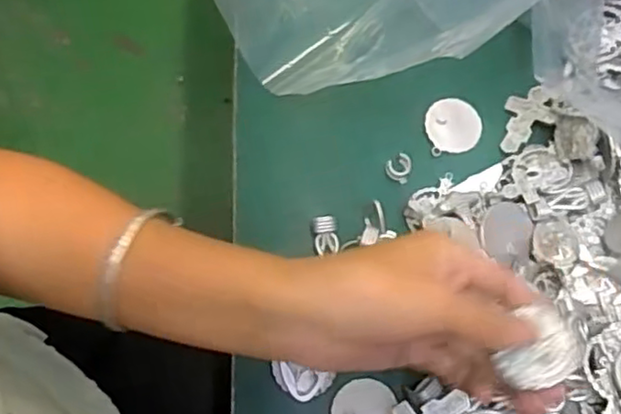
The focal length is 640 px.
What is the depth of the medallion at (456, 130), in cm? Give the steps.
Edge pixels: (423, 126), (482, 126)
Actual span ≈ 3.9 cm
Apparent span = 482 - 423 = 59 px
Distance = focal length * actual span / apparent span = 640 * 3.9 / 59 = 42.3 cm
